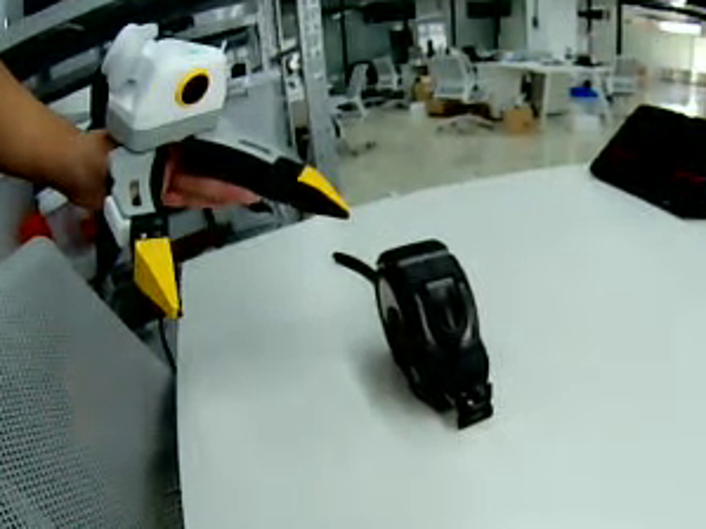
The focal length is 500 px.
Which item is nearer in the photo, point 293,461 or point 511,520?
point 511,520

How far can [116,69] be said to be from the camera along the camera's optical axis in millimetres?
297

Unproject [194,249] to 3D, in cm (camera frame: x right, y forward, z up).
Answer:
(-33.9, 103.5, 4.2)

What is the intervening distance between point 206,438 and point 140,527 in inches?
2.99

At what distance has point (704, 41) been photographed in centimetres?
433.7

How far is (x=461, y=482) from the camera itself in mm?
231

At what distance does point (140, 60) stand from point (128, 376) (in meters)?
0.22

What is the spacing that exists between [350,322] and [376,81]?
558.8 cm

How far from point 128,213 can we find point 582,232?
427mm

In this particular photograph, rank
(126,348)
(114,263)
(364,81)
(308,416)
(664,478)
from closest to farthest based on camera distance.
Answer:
(664,478) → (308,416) → (126,348) → (114,263) → (364,81)

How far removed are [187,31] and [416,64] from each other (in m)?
3.86

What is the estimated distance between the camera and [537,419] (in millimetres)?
260

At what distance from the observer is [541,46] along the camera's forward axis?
16.540 ft

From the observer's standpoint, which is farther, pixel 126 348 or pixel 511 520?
pixel 126 348

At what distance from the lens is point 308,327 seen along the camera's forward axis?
15.99 inches

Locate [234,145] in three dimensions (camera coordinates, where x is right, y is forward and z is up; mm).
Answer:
(-90, 360, 89)

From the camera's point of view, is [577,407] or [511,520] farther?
[577,407]

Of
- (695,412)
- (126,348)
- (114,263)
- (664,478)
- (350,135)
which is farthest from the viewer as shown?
(350,135)

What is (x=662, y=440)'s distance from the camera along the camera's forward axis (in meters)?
0.22

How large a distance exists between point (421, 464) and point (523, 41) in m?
6.08

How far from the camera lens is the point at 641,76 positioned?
4.57 metres

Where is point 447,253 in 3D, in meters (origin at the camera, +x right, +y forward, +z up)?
(0.053, 0.281, 0.006)

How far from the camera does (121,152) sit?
12.16 inches
